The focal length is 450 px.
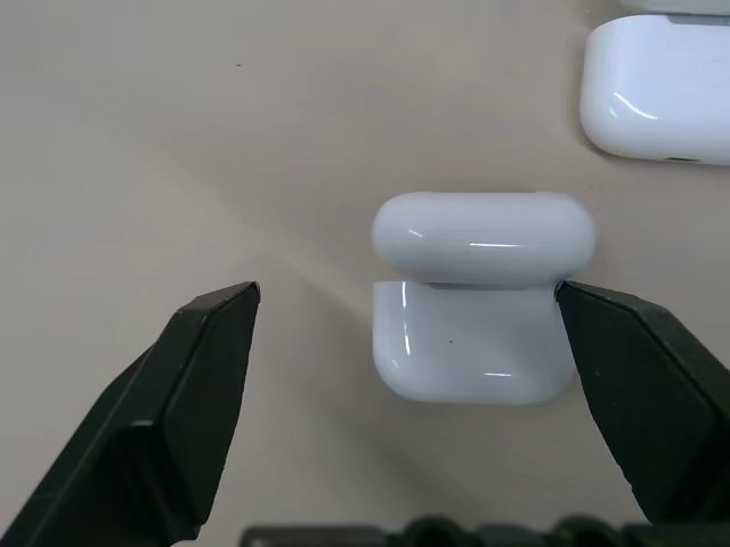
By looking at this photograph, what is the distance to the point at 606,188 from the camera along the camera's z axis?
0.363ft

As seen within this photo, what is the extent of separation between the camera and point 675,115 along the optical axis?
0.095m

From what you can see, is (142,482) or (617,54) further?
(617,54)

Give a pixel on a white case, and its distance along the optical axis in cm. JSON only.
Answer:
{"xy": [473, 303], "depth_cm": 10.2}

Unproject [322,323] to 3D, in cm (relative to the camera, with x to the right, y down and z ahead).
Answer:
(-1.1, 1.2, 11.4)

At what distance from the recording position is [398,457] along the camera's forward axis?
0.346 ft

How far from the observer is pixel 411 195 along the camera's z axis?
0.336 ft

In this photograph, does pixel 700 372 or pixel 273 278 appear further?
pixel 273 278

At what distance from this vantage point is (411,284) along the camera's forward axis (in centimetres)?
10.6

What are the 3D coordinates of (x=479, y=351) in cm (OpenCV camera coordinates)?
(2.6, 1.7, 10.1)

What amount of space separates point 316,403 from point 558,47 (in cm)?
11.2

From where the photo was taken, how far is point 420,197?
3.93 inches

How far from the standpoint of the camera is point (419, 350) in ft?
0.337

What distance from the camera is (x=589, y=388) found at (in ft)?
0.280

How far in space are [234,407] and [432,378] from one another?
0.044 m

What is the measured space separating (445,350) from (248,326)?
0.044m

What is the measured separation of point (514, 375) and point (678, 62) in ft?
0.252
